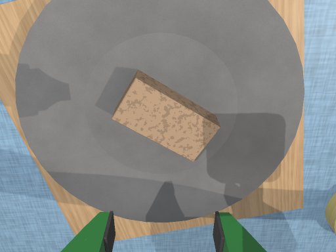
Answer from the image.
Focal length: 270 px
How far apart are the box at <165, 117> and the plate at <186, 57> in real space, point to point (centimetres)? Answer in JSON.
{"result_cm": 5.4}
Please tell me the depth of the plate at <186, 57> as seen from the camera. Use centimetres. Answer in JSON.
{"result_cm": 23.1}
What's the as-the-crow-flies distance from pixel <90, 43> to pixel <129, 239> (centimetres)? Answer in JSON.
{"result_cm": 24.2}
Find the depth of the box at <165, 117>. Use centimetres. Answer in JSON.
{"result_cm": 22.8}
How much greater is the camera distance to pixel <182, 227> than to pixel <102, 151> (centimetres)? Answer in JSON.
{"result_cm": 5.7}
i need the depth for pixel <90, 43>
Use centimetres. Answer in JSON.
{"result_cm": 22.0}
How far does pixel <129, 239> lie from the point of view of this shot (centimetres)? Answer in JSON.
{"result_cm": 34.0}
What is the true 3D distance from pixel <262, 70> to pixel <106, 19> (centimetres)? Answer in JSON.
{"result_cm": 13.3}
